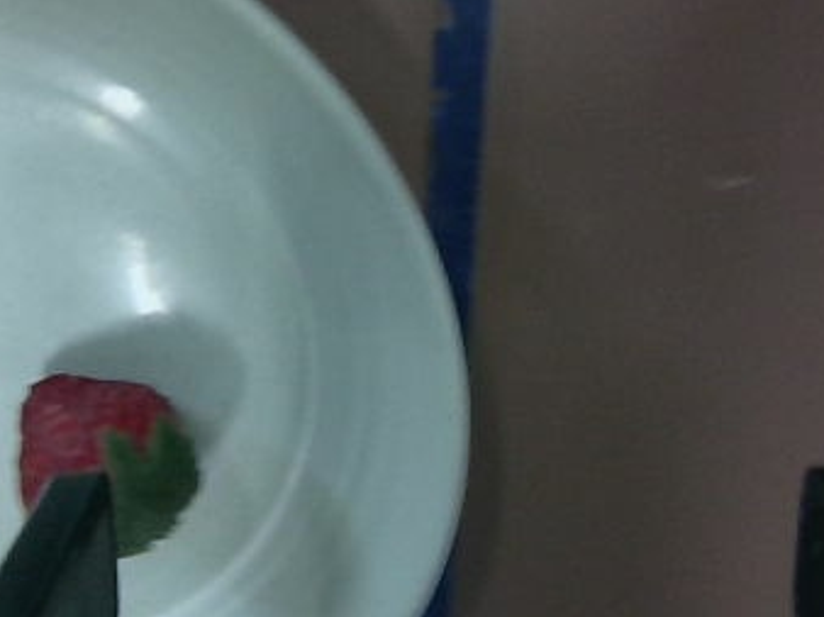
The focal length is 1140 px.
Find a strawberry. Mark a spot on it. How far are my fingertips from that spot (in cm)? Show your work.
Where the fingertips would meet: at (452, 502), depth ≈ 15.9 cm
Strawberry: at (84, 425), depth ≈ 19.9 cm
Ahead = object depth − fingertip depth = 19.9 − 15.9 = 4.0 cm
Right of the fingertips ≈ -6.1 cm
Down from the fingertips ≈ -0.4 cm
Distance = √(ahead² + right² + down²) = √(4.0² + (-6.1)² + (-0.4)²) = 7.3 cm
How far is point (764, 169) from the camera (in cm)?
20.2
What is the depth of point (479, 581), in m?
0.238
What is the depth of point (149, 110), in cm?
19.8
